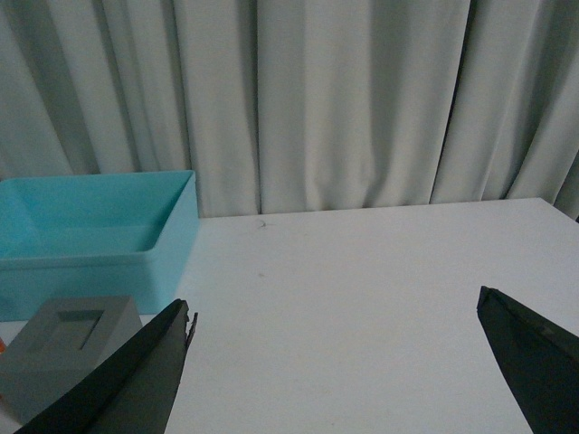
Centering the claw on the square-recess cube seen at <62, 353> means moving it 20.9 cm to the left and 19.0 cm down.
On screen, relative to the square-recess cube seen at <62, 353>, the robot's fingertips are higher.
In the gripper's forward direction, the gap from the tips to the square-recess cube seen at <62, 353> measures 13.7 cm.
